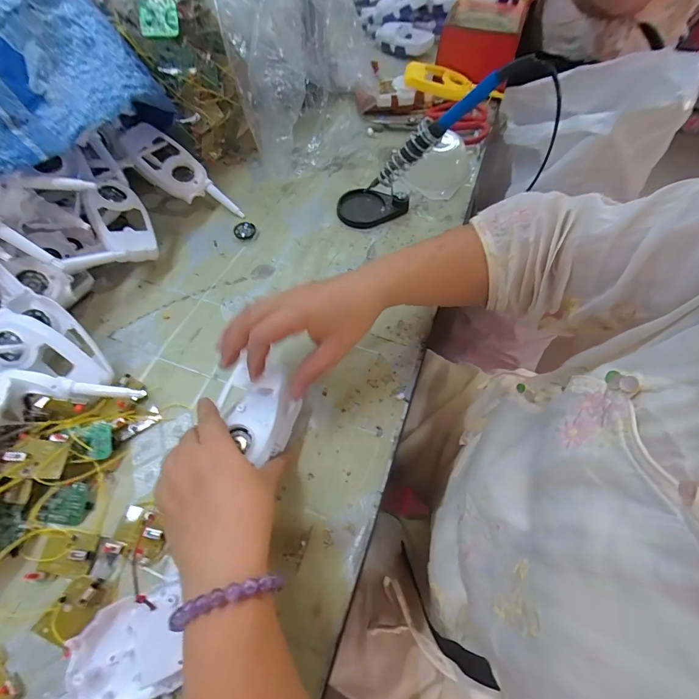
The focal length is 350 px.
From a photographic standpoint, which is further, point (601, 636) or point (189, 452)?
point (189, 452)

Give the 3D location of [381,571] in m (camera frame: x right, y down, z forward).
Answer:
(0.036, 0.248, 0.396)

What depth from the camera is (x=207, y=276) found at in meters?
0.428

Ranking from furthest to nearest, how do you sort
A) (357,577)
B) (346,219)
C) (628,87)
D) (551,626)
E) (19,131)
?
(628,87) → (346,219) → (19,131) → (357,577) → (551,626)

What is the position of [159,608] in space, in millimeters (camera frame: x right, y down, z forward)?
(-136, 185, 253)

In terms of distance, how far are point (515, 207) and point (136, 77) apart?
0.426 metres

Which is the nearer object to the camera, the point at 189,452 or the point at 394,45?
the point at 189,452

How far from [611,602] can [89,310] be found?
20.31 inches

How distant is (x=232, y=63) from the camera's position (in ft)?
1.332

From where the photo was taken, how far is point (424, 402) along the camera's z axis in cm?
48.3

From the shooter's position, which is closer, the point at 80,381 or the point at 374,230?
the point at 80,381

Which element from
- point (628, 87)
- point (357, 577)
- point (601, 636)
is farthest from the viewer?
point (628, 87)

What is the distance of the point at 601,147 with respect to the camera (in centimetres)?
45.0

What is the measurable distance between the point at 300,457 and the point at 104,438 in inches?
6.95

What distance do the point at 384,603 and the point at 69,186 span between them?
52.9 centimetres

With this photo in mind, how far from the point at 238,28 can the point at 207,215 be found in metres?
0.209

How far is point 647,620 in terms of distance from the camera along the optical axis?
16.3cm

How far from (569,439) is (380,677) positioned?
0.308 m

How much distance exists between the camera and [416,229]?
1.513 ft

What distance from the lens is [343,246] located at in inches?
17.72

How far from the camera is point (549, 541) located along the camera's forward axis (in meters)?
0.233

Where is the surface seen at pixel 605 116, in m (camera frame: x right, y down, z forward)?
(0.313, -0.285, 0.432)

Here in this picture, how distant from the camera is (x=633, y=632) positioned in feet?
0.543
